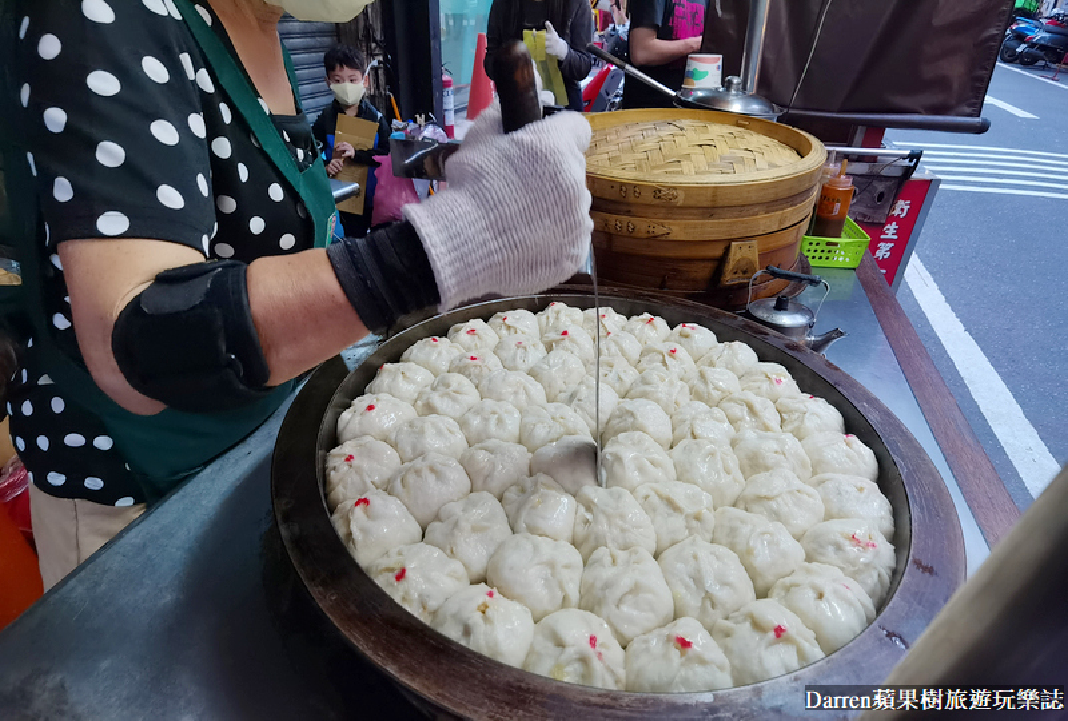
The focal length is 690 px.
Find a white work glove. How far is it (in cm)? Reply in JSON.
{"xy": [507, 208], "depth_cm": 59.8}
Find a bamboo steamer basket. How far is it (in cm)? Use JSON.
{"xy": [698, 199], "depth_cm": 96.9}
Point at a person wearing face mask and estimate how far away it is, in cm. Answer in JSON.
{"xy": [355, 107], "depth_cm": 204.6}
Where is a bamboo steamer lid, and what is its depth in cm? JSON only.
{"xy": [698, 159], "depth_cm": 102.4}
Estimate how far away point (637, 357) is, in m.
0.976
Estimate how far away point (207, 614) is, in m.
0.672
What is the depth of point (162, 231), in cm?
55.0
